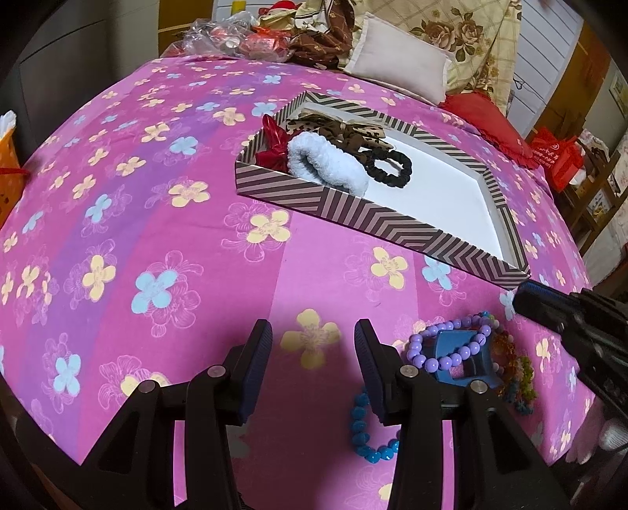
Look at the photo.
1. In this image, which is closer: the point at [385, 353] or the point at [464, 167]?
the point at [385, 353]
2. Tell me if the point at [393, 312] is beyond 100 mm from the camera. (yes/no)
yes
3. The point at [288, 326] or the point at [518, 213]: which one is farther away from the camera?
the point at [518, 213]
4. What's the camera depth reading for the point at [361, 168]?
roughly 215 mm
5. Compute the depth of the point at [314, 292] in camera coordinates.
roughly 176 mm
